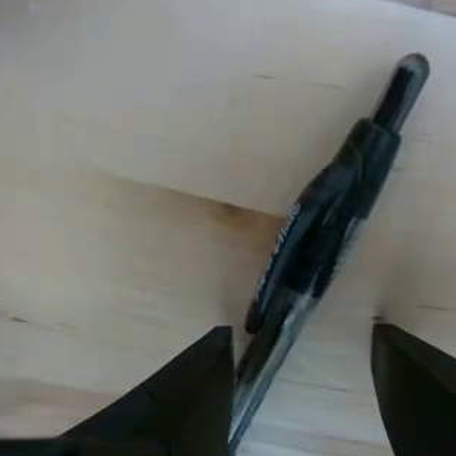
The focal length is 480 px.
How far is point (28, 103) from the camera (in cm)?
10.3
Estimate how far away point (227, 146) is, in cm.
10.2
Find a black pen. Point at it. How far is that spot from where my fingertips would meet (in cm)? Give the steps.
Where the fingertips would meet: at (300, 345), depth: about 11.0 cm
Black pen: at (325, 230), depth: about 9.6 cm
Forward = object depth - fingertip depth = 9.6 - 11.0 = -1.4 cm
Right of the fingertips: about 0.4 cm
Down from the fingertips: about -2.6 cm
Total distance = sqrt(forward^2 + right^2 + down^2) = sqrt((-1.4)^2 + 0.4^2 + (-2.6)^2) = 3.0 cm
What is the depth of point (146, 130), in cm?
10.3
